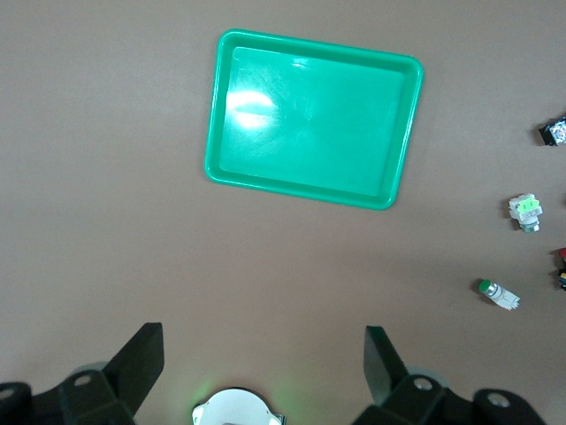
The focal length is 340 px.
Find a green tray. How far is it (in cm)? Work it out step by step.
Location: (314, 119)
Edges: (211, 104), (410, 135)
Size in the image = √((410 - 211)² + (135 - 104)²) = 201 px
Real size ≈ 33.7 cm
Distance = focal length × real size / size in the image = 340 × 33.7 / 201 = 57.0 cm
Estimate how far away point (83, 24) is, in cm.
58.1
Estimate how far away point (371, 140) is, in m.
0.595
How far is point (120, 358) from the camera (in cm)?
11.9
